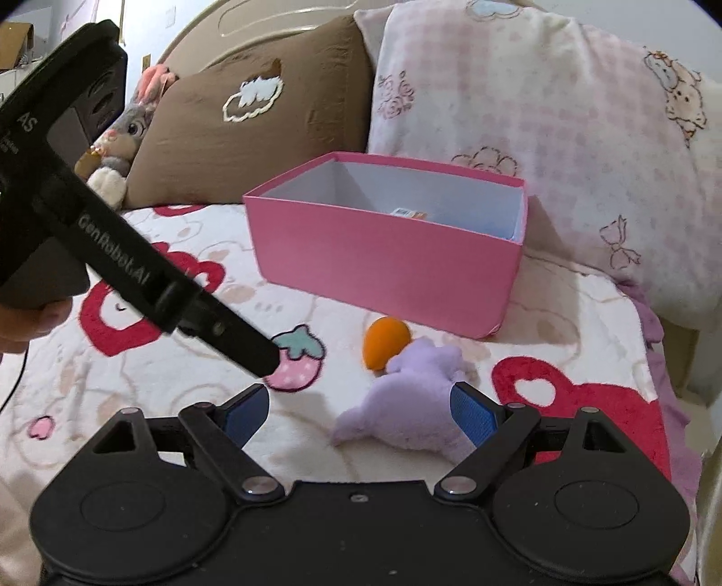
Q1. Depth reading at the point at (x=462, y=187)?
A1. 41.8 centimeters

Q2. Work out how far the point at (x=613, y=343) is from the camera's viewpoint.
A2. 27.4 centimeters

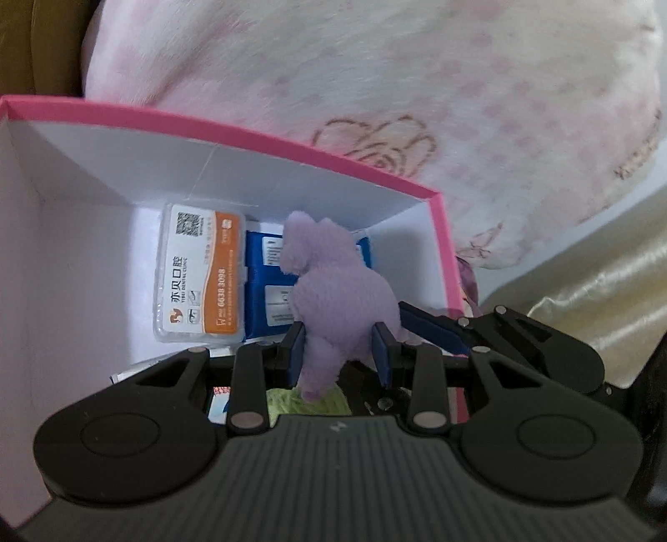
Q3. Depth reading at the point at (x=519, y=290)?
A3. 71.2 centimeters

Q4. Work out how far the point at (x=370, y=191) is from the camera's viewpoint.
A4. 21.1 centimeters

